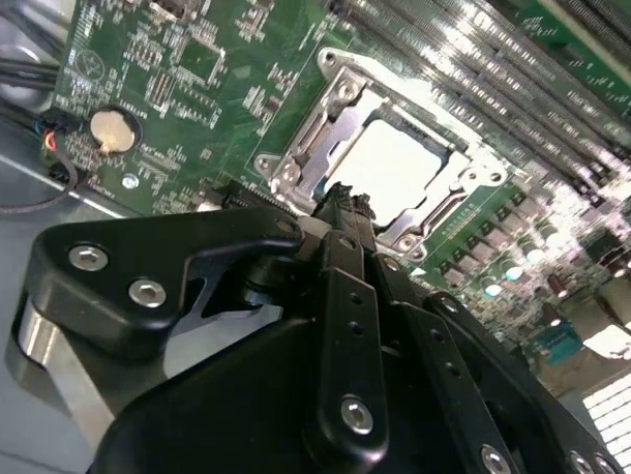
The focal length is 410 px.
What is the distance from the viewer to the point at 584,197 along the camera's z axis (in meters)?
0.181

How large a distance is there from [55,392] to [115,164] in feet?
0.491

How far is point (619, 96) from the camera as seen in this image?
0.537 ft

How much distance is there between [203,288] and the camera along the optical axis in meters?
0.093

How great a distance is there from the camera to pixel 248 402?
6.5cm

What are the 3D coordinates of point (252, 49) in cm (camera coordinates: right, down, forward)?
(-2.6, -7.7, 16.7)

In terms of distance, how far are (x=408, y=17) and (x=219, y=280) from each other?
12.3 cm

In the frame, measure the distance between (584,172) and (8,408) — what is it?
241mm

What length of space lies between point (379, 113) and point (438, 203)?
0.173 ft

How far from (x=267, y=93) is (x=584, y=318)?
199mm

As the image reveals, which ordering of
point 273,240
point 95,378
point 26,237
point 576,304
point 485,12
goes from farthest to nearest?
point 576,304 > point 26,237 > point 485,12 > point 273,240 > point 95,378

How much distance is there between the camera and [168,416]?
0.057m

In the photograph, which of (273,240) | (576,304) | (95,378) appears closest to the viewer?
(95,378)

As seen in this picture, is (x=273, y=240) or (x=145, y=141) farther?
(x=145, y=141)

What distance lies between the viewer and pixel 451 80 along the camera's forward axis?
16.7 centimetres

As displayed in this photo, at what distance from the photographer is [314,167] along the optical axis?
18.7cm

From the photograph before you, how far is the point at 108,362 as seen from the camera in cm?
6.7

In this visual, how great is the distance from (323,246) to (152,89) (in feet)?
0.387

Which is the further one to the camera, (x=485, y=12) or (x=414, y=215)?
(x=414, y=215)

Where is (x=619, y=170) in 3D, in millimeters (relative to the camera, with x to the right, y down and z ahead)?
(130, -29, 174)

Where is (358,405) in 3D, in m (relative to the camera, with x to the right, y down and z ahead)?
(0.007, 0.027, 0.065)

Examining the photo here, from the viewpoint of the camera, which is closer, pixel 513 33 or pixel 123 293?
pixel 123 293

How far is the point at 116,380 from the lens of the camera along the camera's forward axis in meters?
0.065
